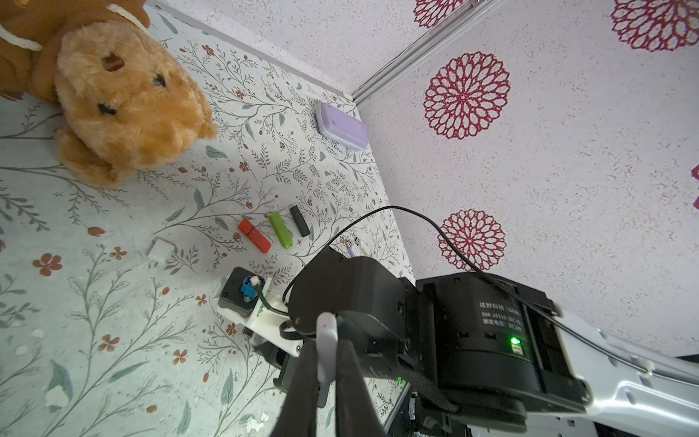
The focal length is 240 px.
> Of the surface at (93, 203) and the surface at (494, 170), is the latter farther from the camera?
Yes
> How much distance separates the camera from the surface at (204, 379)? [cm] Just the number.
25.6
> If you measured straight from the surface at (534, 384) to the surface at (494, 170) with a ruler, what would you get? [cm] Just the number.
65.5
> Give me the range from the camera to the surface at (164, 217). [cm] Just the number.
27.5
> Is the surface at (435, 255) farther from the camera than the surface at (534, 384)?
Yes
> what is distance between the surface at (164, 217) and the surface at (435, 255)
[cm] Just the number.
72.9
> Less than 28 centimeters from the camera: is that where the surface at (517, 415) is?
Yes
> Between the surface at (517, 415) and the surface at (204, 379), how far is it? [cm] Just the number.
27.1
